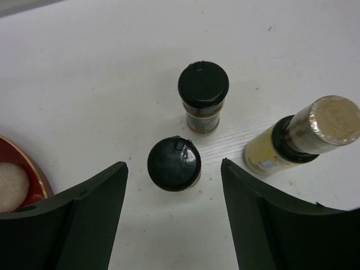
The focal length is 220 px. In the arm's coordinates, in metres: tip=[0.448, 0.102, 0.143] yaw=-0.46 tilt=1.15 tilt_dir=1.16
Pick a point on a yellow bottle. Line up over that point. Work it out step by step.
Yellow bottle: pixel (298, 138)
Spot straight below the gripper: (176, 168)
Gap right in the picture ≈ 0.077 m
Gap up in the picture ≈ 0.013 m
Picture right, in the arm's axes = (cos(yaw), sin(yaw)) = (cos(-0.46), sin(-0.46)) = (0.896, -0.444)
Picture up, in the arm's axes = (-sin(yaw), cos(yaw)) = (0.444, 0.896)
Move = gap right × picture right + gap up × picture up = 0.077 × (0.896, -0.444) + 0.013 × (0.444, 0.896) = (0.075, -0.023) m
Goal = tip + move = (0.448, 0.102) + (0.075, -0.023) = (0.523, 0.079) m
Length of the move = √(0.075² + (-0.023)²) = 0.078 m
Lined up before moving (within 0.02 m)? 0.078 ≥ 0.02, so no
